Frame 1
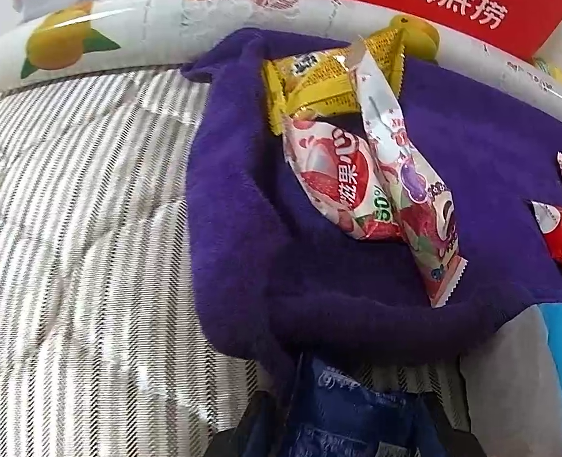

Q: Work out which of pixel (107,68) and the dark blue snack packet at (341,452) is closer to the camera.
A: dark blue snack packet at (341,452)
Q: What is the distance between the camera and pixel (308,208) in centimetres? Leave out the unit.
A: 16.8
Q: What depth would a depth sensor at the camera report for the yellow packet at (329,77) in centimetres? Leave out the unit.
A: 17.6
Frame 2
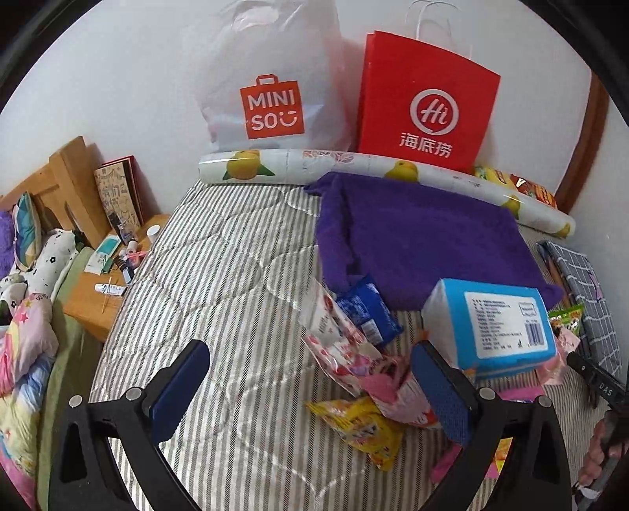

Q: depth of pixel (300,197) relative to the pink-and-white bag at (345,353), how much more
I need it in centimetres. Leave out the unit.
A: 21.6
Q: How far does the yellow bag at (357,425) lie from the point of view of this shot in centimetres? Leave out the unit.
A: 12.2
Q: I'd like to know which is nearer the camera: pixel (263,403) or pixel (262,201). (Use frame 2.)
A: pixel (263,403)
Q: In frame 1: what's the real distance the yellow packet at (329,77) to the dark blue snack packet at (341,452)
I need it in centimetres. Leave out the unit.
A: 17.0
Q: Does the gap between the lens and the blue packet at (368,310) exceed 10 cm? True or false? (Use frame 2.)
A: True.
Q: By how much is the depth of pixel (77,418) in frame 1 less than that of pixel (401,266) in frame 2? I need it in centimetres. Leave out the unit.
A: 17.1
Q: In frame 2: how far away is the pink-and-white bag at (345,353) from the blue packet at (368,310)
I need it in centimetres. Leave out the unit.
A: 5.9
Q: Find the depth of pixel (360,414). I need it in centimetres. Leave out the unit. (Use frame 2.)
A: 12.8
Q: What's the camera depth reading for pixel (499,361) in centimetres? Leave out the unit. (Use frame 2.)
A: 14.8
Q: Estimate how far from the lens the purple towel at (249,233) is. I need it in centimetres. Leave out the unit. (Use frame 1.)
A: 11.3
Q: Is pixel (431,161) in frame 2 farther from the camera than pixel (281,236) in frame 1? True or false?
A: True.
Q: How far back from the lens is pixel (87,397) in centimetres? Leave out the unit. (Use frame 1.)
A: 11.1
